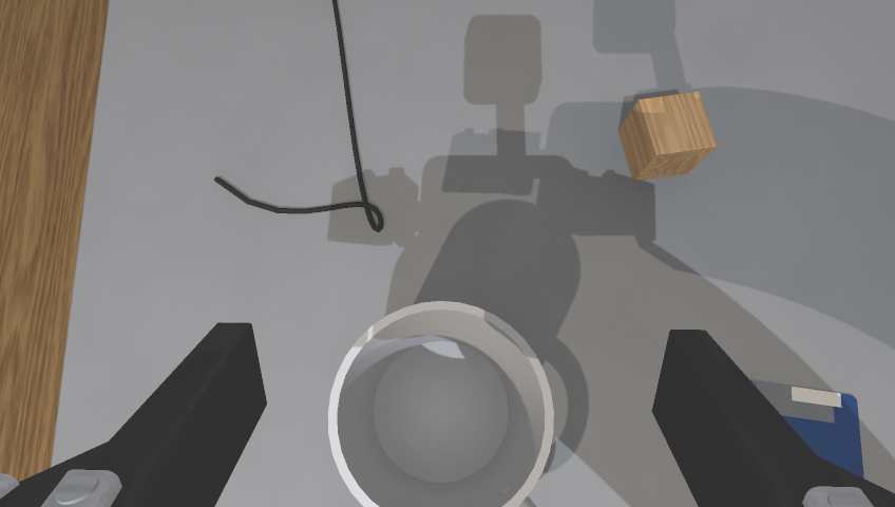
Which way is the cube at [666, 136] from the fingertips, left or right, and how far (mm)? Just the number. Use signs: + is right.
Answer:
109
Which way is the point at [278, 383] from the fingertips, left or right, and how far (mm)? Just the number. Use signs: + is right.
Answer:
-94
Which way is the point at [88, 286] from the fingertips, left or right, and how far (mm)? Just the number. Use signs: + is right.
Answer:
-203
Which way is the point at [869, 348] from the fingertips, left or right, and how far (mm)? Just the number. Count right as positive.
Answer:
221
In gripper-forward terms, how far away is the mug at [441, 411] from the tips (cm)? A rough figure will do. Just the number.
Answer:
11
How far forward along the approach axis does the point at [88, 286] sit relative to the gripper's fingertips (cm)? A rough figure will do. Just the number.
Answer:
15
